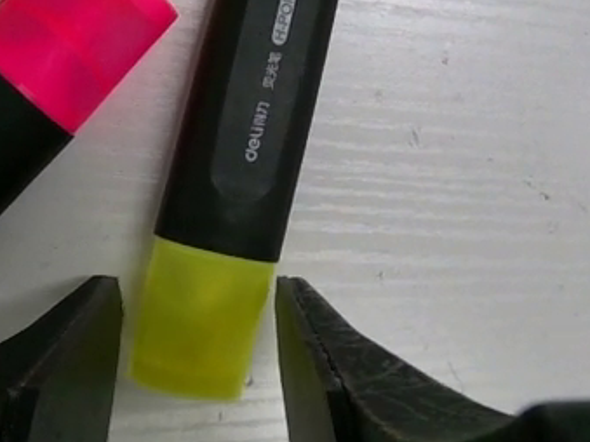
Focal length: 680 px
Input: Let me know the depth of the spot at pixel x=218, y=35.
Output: 5.4 in.
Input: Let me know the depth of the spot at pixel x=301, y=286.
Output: 5.3 in.
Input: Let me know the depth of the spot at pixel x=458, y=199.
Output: 6.7 in.
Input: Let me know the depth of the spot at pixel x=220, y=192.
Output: 5.5 in.
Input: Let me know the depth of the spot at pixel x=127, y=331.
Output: 6.0 in.
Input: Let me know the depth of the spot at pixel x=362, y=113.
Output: 6.2 in.
